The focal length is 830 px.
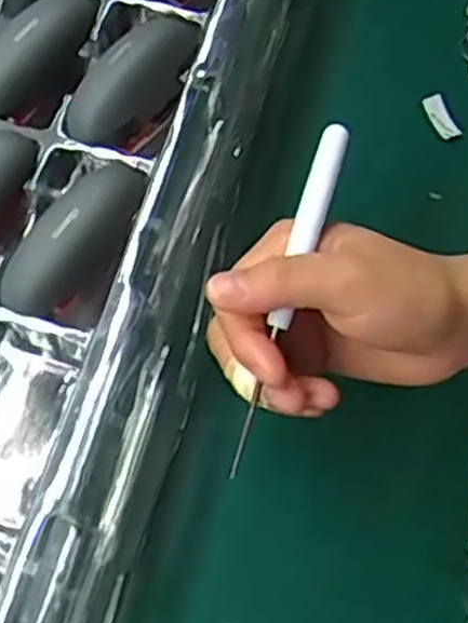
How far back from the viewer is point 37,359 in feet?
1.040

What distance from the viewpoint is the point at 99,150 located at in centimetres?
31.4

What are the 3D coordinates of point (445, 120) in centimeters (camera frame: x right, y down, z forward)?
(11.5, -10.4, 44.6)

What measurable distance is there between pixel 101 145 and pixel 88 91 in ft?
0.072

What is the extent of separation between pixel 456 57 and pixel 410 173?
7.6 cm

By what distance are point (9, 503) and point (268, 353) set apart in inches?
4.22

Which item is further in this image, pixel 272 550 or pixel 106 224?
pixel 272 550

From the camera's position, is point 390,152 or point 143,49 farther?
point 390,152

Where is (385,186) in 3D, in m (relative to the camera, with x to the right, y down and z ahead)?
(0.080, -0.066, 0.436)

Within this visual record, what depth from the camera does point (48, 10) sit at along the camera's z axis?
1.042 ft

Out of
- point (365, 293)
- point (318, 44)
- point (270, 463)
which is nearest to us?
point (365, 293)

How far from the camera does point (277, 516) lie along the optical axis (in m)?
0.418

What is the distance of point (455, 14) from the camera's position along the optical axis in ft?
1.534

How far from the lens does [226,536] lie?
0.417m

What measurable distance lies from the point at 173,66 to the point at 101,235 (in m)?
0.076

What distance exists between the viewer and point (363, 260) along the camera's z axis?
31.1 centimetres

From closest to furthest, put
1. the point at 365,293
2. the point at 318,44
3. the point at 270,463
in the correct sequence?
the point at 365,293, the point at 270,463, the point at 318,44

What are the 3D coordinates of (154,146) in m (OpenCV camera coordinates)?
(-0.033, -0.068, 0.335)

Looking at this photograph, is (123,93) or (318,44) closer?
(123,93)

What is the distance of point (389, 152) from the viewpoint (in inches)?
17.44

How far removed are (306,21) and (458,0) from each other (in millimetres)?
90

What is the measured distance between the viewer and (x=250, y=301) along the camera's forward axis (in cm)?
30.2
